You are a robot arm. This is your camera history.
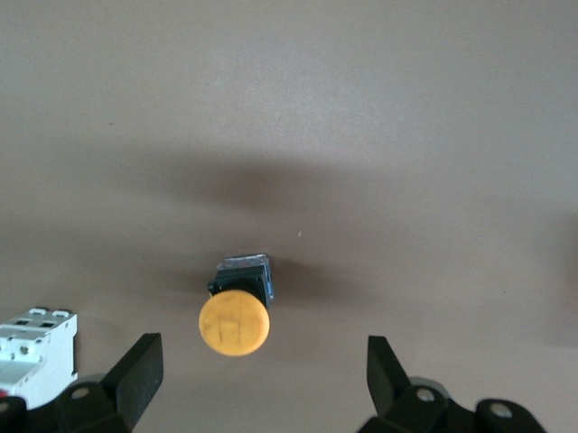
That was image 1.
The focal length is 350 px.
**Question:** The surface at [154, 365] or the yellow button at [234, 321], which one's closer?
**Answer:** Between the yellow button at [234, 321] and the surface at [154, 365], the one more in the foreground is the surface at [154, 365].

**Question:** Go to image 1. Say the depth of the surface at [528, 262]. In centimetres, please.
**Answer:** Along the camera's viewing axis, the surface at [528, 262] is 27.2 cm out.

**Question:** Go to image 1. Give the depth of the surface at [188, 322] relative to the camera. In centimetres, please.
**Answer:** The photo places the surface at [188, 322] at a depth of 27.2 cm.

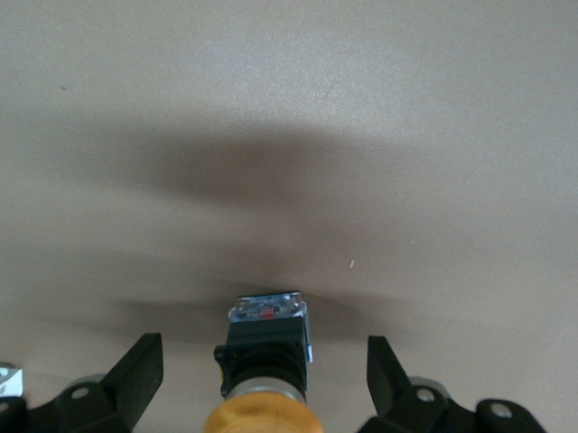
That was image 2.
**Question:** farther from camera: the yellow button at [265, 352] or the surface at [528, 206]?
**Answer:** Of the two, the yellow button at [265, 352] and the surface at [528, 206], the farther is the surface at [528, 206].

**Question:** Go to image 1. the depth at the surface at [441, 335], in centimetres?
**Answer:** The surface at [441, 335] is at a depth of 28.2 cm.

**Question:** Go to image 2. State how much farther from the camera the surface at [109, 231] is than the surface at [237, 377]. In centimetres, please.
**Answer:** The offset in depth of the surface at [109, 231] relative to the surface at [237, 377] is 4.5 cm.

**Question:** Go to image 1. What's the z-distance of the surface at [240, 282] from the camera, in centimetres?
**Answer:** Along the camera's viewing axis, the surface at [240, 282] is 22.6 cm out.

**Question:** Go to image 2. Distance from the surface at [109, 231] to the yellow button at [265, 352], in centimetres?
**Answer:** The real-world distance between the yellow button at [265, 352] and the surface at [109, 231] is approximately 9.6 cm.

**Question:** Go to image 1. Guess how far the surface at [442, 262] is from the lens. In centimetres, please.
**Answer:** The surface at [442, 262] is at a depth of 27.0 cm.

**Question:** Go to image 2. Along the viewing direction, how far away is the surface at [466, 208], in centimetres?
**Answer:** Relative to the camera, the surface at [466, 208] sits at a depth of 16.9 cm.

